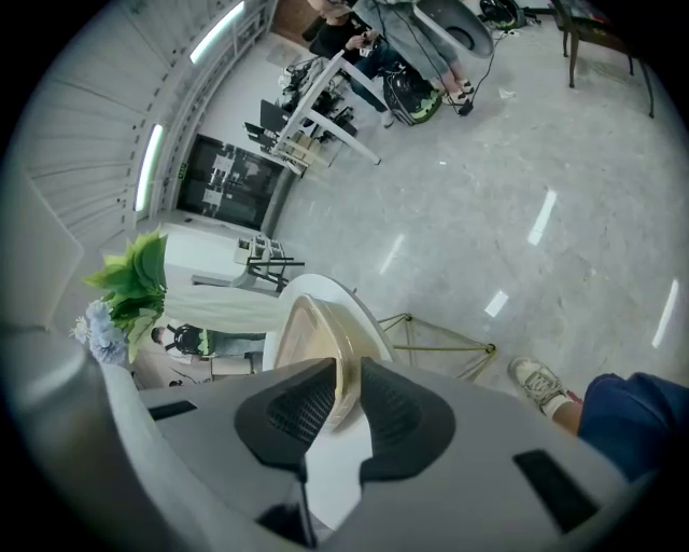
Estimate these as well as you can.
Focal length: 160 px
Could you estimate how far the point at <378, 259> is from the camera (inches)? The point at <378, 259> sits about 43.7 inches away.
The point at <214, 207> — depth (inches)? 143.4 inches or so.
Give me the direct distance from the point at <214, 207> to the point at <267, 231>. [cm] Around 171.6 centimeters.
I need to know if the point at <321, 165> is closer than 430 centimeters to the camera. yes
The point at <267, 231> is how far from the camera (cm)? About 464.2 centimeters.
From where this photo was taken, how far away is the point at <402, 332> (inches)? 33.6 inches.
